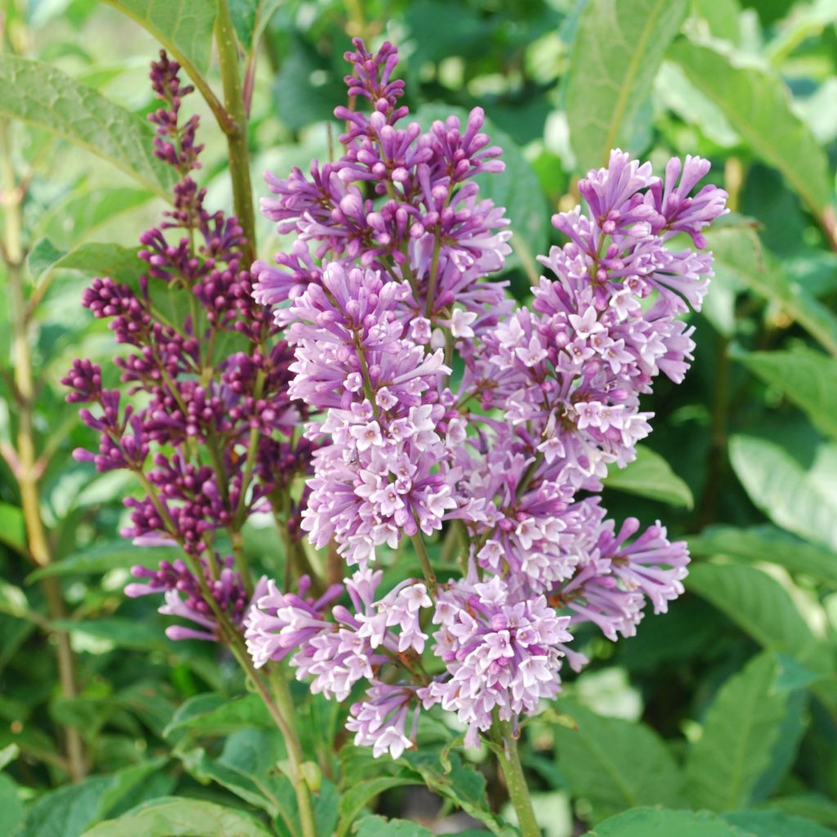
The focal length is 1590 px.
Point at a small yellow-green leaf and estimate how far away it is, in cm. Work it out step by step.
Pixel: (651, 480)
Edge pixels: (613, 467), (691, 494)
Size in the image = √((691 - 613)² + (494 - 467)²) = 83 px
Actual size ≈ 2.4 cm
Distance from the camera = focal length · actual size / size in the image = 1590 · 2.4 / 83 = 46.0 cm
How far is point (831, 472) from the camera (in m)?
0.611
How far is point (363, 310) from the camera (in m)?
0.329
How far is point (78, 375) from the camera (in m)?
0.389
